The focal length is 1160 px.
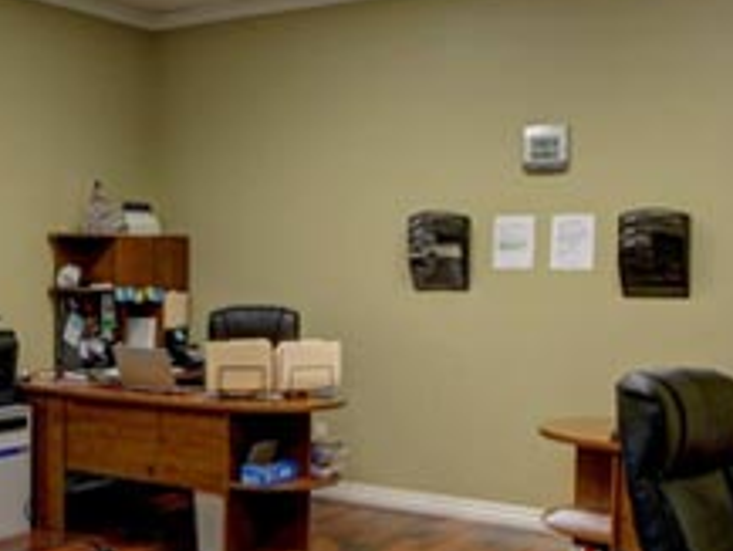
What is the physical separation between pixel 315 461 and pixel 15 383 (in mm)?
1547

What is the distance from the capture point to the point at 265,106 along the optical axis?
6944mm

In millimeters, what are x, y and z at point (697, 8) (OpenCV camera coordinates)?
(1471, -1213, 5838)

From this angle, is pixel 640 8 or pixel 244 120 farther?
pixel 244 120

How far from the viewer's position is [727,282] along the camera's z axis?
575 centimetres

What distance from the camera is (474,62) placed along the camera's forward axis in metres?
6.32

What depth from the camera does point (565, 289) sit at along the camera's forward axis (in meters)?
6.08

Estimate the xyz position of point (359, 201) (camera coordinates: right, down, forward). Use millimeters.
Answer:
(-67, -407, 6641)

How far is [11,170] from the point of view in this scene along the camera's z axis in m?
6.13

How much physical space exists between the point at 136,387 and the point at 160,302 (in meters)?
1.02

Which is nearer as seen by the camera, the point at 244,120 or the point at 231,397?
the point at 231,397

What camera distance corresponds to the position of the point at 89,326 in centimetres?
650

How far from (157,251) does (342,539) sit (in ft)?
6.40

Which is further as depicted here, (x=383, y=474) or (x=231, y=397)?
(x=383, y=474)

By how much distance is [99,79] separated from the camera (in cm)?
684

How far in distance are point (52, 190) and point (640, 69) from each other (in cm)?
311

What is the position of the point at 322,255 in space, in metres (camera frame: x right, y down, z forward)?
(-0.28, -0.11, 6.77)

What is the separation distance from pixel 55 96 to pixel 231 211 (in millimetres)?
1269

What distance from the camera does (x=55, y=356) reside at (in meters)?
6.40

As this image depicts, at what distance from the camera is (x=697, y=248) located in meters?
5.81

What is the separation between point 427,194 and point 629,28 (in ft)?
4.15
